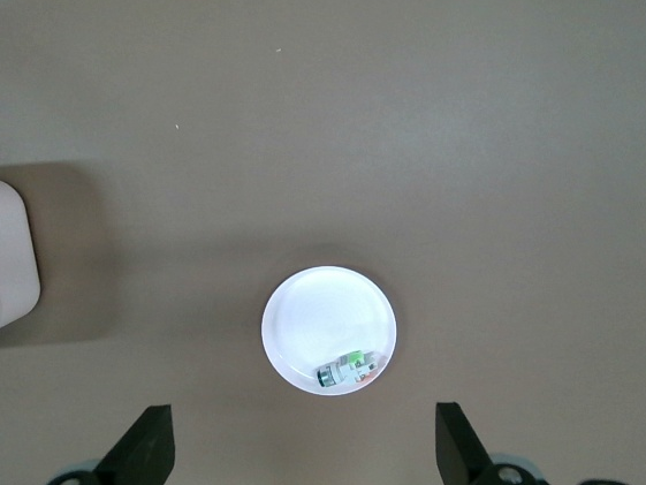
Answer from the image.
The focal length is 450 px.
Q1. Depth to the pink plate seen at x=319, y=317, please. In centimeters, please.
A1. 61.8 cm

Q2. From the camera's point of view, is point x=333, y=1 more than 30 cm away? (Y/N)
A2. Y

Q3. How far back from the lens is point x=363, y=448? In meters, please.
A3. 0.646 m

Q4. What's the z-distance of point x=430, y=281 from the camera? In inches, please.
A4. 23.8 in

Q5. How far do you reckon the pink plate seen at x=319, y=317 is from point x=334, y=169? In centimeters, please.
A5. 20.3 cm

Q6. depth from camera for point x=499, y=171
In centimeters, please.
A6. 57.8 cm

